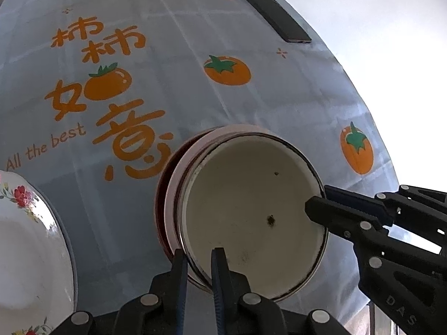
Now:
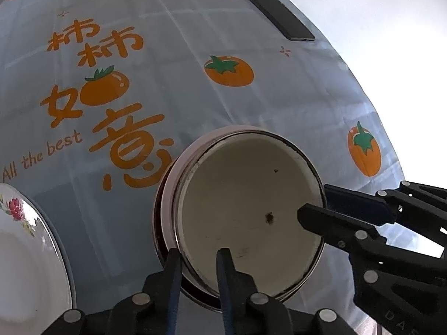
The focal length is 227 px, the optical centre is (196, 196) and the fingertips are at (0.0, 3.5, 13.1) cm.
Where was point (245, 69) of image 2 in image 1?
[242, 69]
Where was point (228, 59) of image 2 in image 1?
[227, 59]
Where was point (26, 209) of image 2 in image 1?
[31, 197]
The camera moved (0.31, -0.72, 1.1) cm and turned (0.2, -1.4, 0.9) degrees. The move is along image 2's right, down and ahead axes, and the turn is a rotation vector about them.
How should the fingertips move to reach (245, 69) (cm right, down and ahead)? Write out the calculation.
Match in image 1: (242, 69)
Lens distortion: too large to triangulate
Depth by eye ~ 24.8 cm
Right of the camera ~ 6.1 cm
Down from the camera ~ -16.1 cm
From the fingertips = (right, down, depth) - fingertips = (6.1, -16.1, 24.8) - (0.0, 3.5, 13.1) = (6.1, -19.6, 11.7) cm
Between the fingers? no
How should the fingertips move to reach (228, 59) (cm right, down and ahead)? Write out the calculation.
Match in image 1: (227, 59)
Lens distortion: too large to triangulate
Depth by eye ~ 24.7 cm
Right of the camera ~ 4.0 cm
Down from the camera ~ -17.4 cm
From the fingertips = (right, down, depth) - fingertips = (4.0, -17.4, 24.7) - (0.0, 3.5, 13.1) = (4.0, -20.9, 11.6) cm
Between the fingers? no
